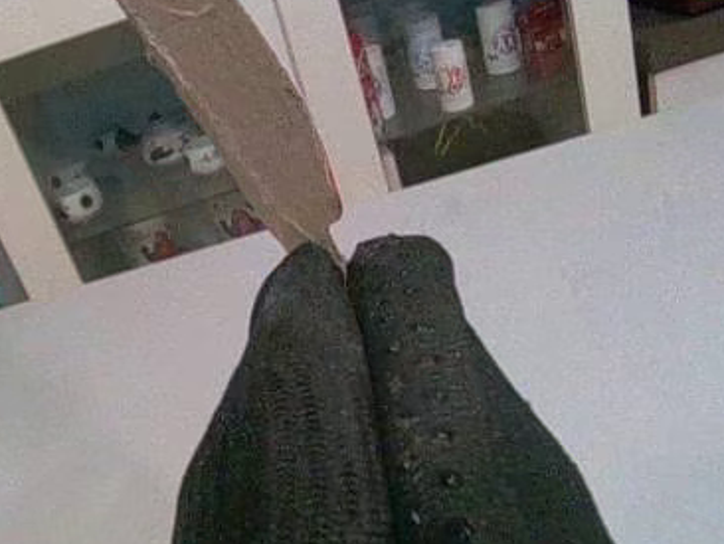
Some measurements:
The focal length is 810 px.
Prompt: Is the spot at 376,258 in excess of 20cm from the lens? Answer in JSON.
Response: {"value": false}

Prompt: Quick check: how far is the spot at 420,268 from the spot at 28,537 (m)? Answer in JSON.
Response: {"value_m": 0.279}

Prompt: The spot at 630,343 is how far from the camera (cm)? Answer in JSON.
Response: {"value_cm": 32.1}

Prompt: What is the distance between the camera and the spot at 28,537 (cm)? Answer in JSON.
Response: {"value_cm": 30.9}

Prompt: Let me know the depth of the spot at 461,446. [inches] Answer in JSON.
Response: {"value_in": 2.5}

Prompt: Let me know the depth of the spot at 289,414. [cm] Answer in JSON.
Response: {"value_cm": 6.7}

